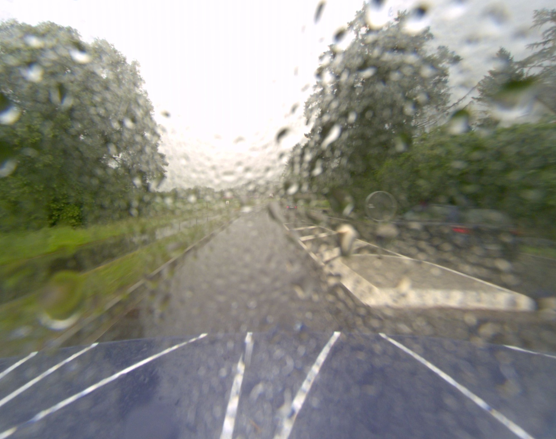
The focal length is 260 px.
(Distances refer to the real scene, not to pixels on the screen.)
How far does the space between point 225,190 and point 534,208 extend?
29.5m

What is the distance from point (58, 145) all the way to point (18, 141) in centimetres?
478

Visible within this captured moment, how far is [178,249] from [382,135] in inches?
932

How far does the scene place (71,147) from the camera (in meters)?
18.6

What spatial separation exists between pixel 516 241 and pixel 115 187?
78.5 ft

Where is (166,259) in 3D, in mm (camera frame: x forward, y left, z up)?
(6668, 3028, -1059)

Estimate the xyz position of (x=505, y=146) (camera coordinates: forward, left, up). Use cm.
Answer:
(1094, -869, 290)

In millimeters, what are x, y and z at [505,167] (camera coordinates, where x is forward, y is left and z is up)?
(11008, -8702, 2072)

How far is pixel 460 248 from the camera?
6.57 meters

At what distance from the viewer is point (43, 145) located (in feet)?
54.8

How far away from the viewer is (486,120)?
108 ft

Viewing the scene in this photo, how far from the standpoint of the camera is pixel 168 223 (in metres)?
17.4

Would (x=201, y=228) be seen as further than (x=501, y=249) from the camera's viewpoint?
Yes

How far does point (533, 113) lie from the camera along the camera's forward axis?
57.8 ft

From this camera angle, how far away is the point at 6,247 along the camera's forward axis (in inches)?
276

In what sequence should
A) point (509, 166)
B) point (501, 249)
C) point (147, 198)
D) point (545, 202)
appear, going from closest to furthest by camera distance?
point (501, 249)
point (545, 202)
point (509, 166)
point (147, 198)

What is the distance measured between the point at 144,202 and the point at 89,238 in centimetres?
1869

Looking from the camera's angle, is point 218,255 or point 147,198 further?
point 147,198

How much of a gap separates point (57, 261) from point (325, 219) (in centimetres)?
2259

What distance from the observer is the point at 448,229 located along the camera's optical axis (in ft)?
24.4

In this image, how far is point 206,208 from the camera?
3514 centimetres

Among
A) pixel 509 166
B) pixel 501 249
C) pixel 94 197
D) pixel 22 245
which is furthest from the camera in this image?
pixel 94 197
